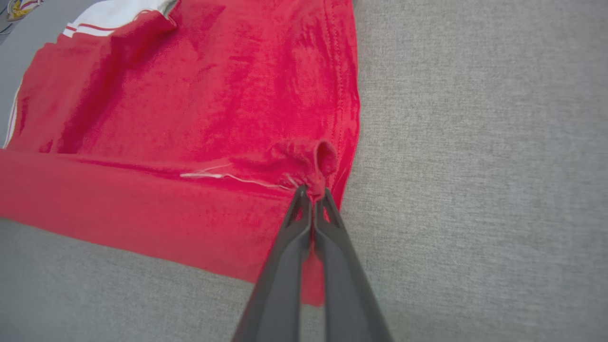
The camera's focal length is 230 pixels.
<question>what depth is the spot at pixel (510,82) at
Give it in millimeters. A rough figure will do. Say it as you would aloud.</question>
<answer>one hundred forty millimetres</answer>
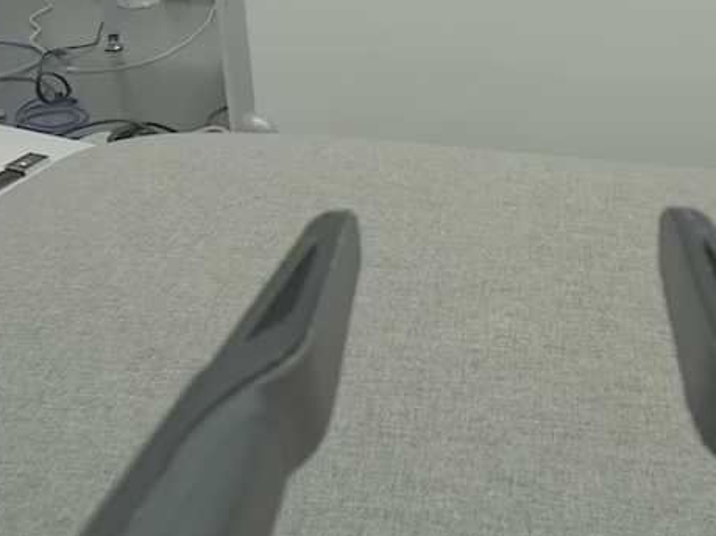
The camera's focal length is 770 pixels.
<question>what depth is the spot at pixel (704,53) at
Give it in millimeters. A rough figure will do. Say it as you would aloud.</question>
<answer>six hundred eighteen millimetres</answer>
